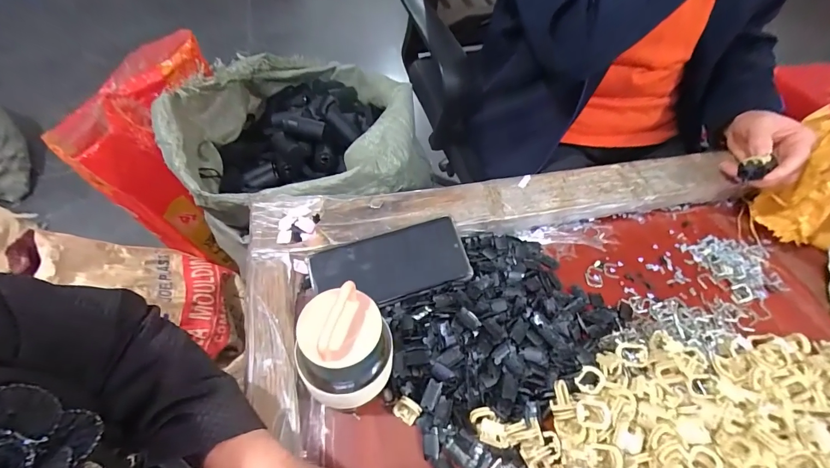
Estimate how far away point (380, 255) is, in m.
0.40
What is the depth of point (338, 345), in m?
0.26
